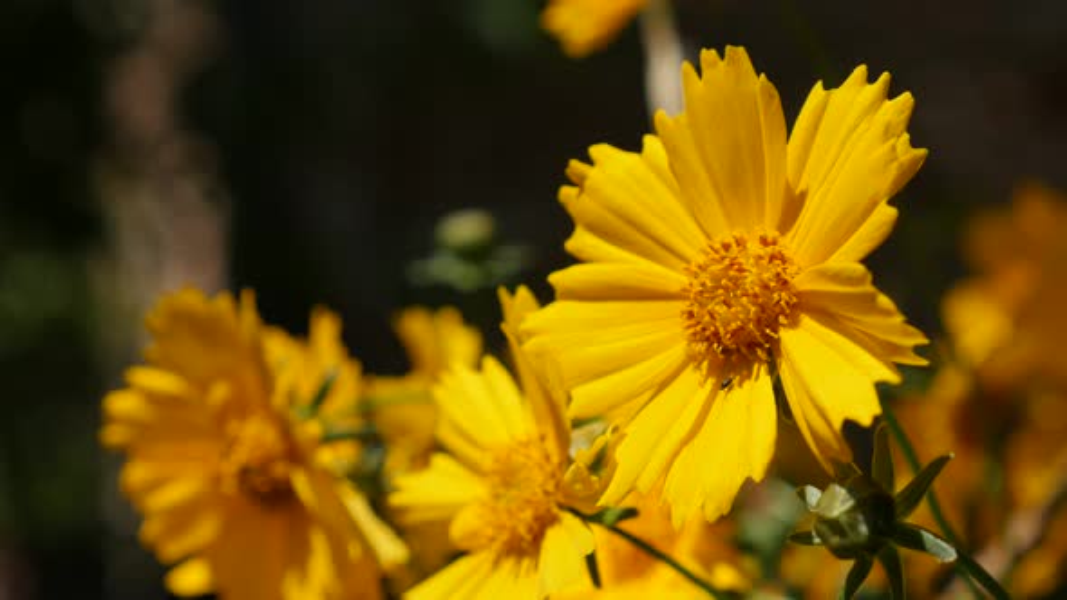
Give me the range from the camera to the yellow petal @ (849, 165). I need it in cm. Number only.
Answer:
25.1
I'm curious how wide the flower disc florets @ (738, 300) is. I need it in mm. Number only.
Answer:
13
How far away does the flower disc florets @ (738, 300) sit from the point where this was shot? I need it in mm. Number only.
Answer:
267
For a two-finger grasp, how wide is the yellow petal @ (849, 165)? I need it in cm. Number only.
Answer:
1.3
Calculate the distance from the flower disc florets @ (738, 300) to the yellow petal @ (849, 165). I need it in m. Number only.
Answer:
0.024
